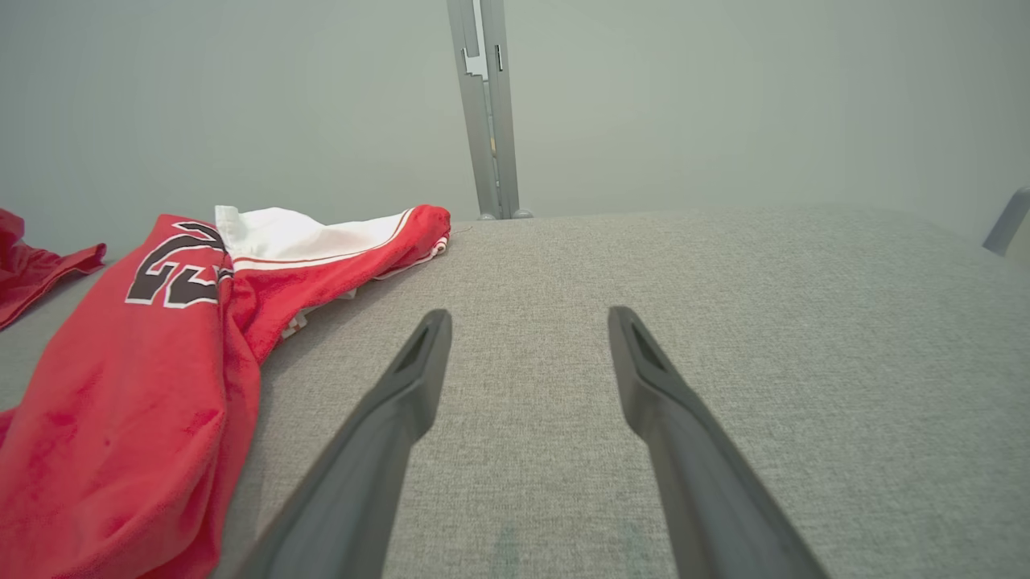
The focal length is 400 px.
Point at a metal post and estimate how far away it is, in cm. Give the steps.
Location: (478, 107)
Endpoints: (464, 111), (511, 104)
Size in the image = sqrt((511 - 464)**2 + (111 - 104)**2) = 48 px
Actual size ~ 7.7 cm
Depth = focal length * actual size / size in the image = 400 * 7.7 / 48 = 64.2 cm
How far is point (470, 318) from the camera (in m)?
0.26
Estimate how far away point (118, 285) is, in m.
0.24
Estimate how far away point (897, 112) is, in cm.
61.2
